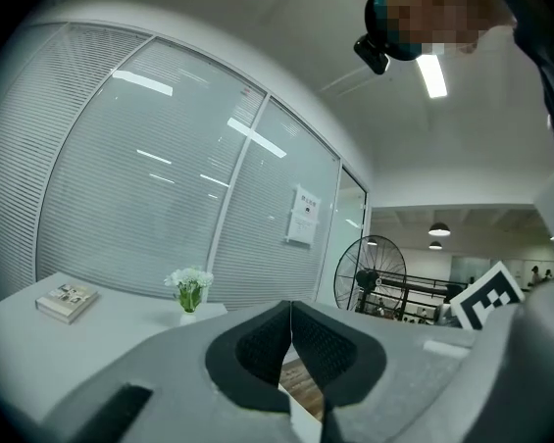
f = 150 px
(1) Depth reading at the surface at (402,181)?
Solution: 1.90 meters.
(2) The surface at (277,202) is how far from the camera?
Solution: 1.13 meters.
(3) depth of the surface at (192,271)
Solution: 0.47 meters.
(4) How distant is the surface at (277,202) from the surface at (339,176)?
Solution: 0.96 meters.
(5) In terms of distance from the camera, does the surface at (259,210) exceed the surface at (339,176)?
Solution: No.
